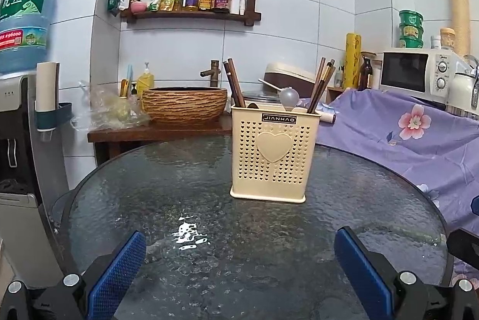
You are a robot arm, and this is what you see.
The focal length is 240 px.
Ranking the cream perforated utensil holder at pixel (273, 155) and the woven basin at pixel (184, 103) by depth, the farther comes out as the woven basin.
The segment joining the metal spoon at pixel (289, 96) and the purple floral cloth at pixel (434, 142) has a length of 680 mm.
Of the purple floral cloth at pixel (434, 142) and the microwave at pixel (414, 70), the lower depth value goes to the purple floral cloth.
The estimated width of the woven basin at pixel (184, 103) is 138 mm.
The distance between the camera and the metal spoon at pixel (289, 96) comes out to 408 mm.
